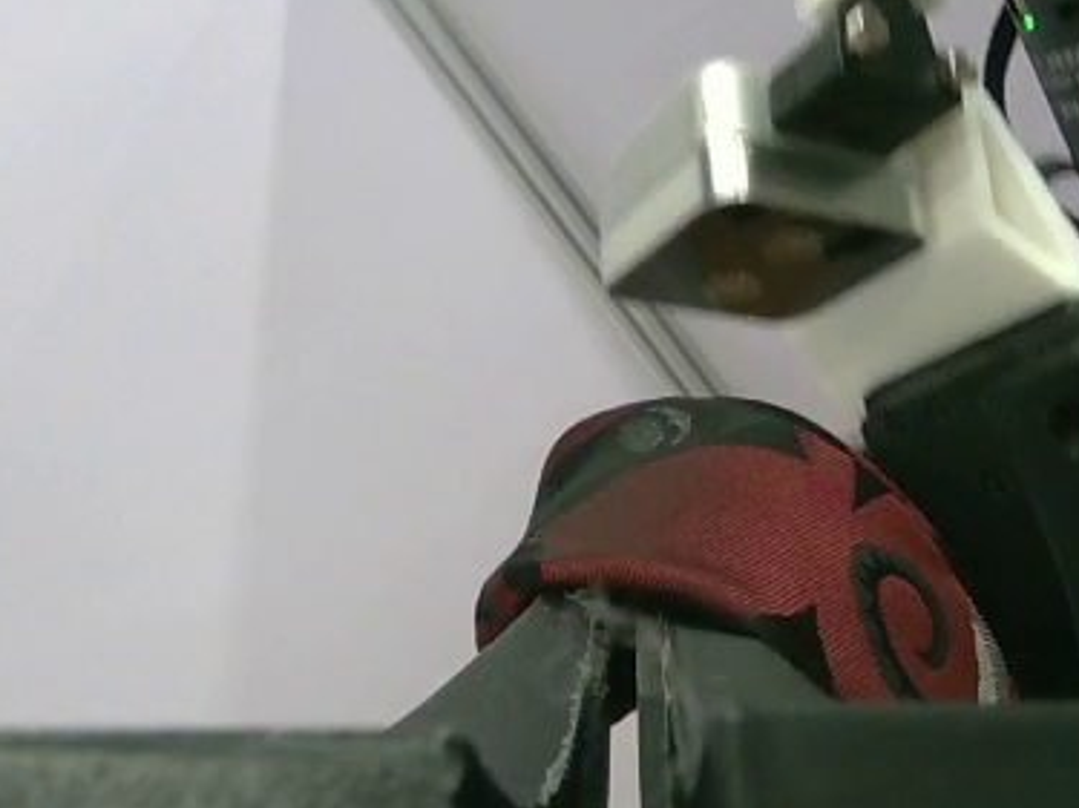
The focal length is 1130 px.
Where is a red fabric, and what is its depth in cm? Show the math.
Position in the image: (723, 513)
Opposite edges: (537, 510), (952, 573)
Span in the image = √((952 - 537)² + (573 - 510)²) = 420 px
Physical span ≈ 4.8 cm
Distance from the camera = focal length · physical span / span in the image = 1130 · 4.8 / 420 = 12.9 cm
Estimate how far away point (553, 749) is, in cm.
7.3
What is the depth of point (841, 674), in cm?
11.1
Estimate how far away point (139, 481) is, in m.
0.69
